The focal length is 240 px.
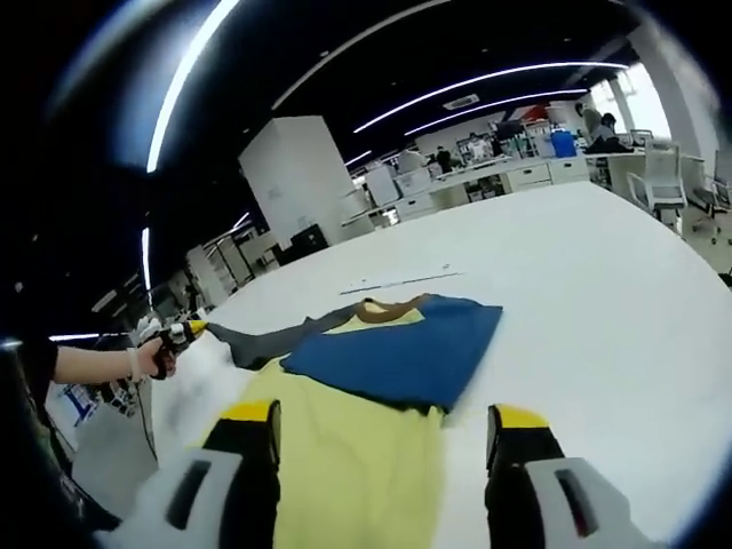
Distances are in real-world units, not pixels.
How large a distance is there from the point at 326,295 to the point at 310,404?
366mm

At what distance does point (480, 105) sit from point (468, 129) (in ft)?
2.488

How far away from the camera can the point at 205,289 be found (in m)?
4.547

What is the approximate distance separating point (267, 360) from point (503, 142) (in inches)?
230.92

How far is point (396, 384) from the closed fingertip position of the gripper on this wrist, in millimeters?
100

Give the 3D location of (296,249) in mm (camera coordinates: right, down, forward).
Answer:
(-1021, -517, 2819)

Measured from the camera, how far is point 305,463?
6.83 inches

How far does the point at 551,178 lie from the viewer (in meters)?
1.487

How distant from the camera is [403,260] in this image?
58.6cm

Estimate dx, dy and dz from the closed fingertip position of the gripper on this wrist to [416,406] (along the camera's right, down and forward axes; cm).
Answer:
(2.1, 4.5, 6.5)

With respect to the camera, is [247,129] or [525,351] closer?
[525,351]

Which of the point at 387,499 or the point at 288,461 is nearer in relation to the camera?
the point at 387,499

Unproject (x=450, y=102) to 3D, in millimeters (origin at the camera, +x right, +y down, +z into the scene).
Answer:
(1670, -4516, 4257)

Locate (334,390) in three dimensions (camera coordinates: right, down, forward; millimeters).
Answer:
(-52, 113, 257)

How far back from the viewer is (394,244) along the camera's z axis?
0.770 m

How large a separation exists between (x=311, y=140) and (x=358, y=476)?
3.573m

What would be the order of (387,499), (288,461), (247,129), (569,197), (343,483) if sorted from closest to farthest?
1. (387,499)
2. (343,483)
3. (288,461)
4. (569,197)
5. (247,129)

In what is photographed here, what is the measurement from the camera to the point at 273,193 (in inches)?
111.56

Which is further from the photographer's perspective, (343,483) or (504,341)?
(504,341)

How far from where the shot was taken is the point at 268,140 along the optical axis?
245.0 centimetres

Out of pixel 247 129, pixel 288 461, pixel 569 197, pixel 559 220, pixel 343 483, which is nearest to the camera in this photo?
pixel 343 483

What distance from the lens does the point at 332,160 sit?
306.1 centimetres

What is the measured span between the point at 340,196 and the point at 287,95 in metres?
1.623

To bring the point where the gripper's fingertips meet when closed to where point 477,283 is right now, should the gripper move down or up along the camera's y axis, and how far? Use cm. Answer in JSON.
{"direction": "up", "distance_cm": 6.9}

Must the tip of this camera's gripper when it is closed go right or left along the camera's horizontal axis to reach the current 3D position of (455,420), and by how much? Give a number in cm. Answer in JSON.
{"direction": "right", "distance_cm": 5.0}

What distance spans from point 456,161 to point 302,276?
16.946 ft

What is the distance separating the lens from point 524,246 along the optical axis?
0.374 m
